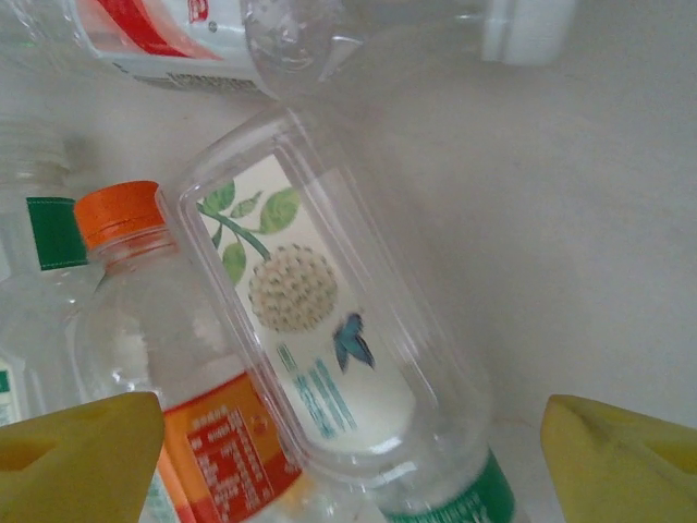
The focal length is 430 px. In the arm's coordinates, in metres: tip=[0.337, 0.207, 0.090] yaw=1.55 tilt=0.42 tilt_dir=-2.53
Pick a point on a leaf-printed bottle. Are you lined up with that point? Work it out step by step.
Leaf-printed bottle: at (378, 397)
Where the gripper would land: (363, 394)
Gap right in the picture ≈ 0.003 m
Gap up in the picture ≈ 0.000 m
Picture right, in the arm's axes = (cos(yaw), sin(yaw)) = (cos(1.55), sin(1.55)) = (0.021, 1.000)
Picture up, in the arm's axes = (-sin(yaw), cos(yaw)) = (-1.000, 0.021)
Move = gap right × picture right + gap up × picture up = 0.003 × (0.021, 1.000) + 0.000 × (-1.000, 0.021) = (0.000, 0.003) m
New position = tip + move = (0.337, 0.207) + (0.000, 0.003) = (0.337, 0.210) m
Length of the move = √(0.000² + 0.003²) = 0.003 m
Lined up (within 0.02 m)? 0.003 < 0.02, so yes
